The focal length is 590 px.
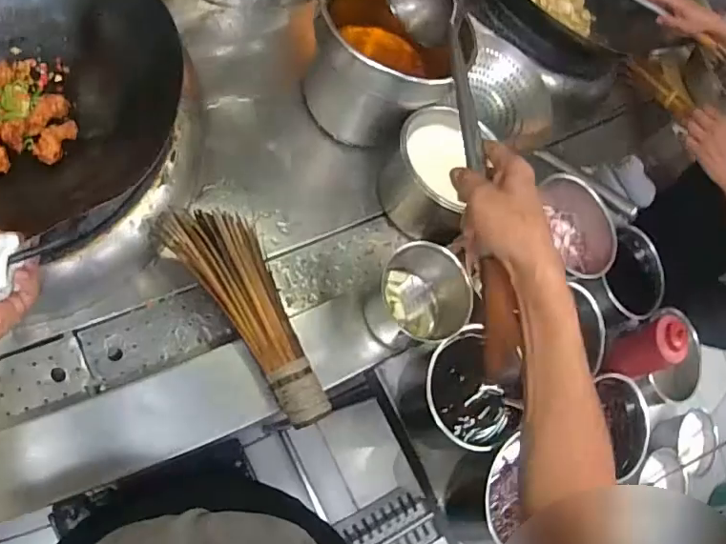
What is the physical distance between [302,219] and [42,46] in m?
0.427

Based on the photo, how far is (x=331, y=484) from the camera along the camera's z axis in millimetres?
1366

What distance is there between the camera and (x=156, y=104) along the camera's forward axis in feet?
1.902

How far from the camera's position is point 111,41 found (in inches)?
23.20

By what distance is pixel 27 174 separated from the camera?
0.603 m

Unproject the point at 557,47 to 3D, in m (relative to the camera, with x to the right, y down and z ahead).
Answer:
(0.381, -0.400, 1.003)

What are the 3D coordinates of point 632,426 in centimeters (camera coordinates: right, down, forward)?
(40.7, 22.9, 78.7)

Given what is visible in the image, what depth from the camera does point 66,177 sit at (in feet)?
1.960

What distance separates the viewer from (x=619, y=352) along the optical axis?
0.873m

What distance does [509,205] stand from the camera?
467mm

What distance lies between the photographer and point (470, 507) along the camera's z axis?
744 millimetres

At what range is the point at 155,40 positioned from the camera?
597mm

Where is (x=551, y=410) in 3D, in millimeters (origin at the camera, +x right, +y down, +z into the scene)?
(155, 112, 450)
